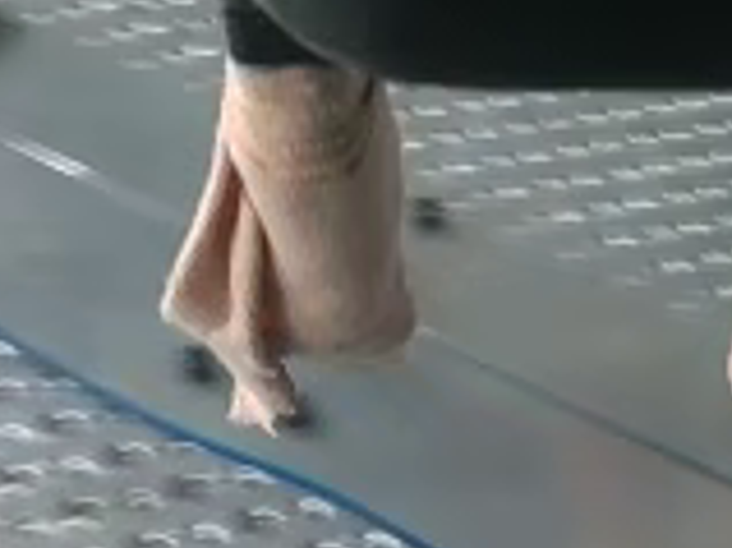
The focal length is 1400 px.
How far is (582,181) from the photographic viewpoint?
47.7 cm

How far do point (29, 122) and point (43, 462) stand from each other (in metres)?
0.13

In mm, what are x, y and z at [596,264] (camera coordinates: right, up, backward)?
(75, 3, -453)

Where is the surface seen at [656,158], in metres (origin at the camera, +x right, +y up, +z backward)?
(0.103, 0.041, -0.489)

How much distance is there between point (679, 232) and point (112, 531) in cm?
21.0

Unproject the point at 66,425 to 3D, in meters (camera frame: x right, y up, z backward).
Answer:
(-0.081, -0.041, -0.394)

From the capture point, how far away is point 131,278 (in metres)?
0.43

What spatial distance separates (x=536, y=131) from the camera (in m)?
0.49

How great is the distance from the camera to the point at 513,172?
1.564ft

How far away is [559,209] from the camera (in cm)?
46.7

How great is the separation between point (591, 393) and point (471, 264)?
0.195 ft

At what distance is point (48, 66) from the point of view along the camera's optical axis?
1.594 ft

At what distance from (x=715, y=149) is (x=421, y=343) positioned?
147mm

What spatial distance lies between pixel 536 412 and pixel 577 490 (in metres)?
0.03

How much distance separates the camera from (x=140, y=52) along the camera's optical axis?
1.626 feet

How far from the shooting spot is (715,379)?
42.6 cm

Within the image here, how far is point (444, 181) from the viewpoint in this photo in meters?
0.47

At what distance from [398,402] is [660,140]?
6.11 inches
